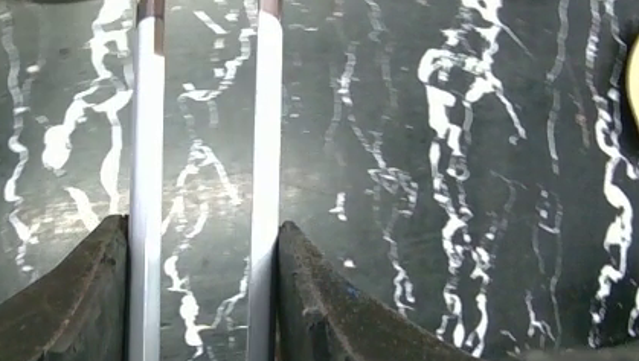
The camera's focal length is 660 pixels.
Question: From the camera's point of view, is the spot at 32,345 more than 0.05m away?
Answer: yep

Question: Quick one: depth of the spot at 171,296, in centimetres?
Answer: 34.0

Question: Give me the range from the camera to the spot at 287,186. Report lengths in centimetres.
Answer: 36.1

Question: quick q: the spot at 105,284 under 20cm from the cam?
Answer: yep

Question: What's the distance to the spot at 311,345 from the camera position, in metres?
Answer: 0.092

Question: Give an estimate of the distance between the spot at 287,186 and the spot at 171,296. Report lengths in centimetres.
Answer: 8.5

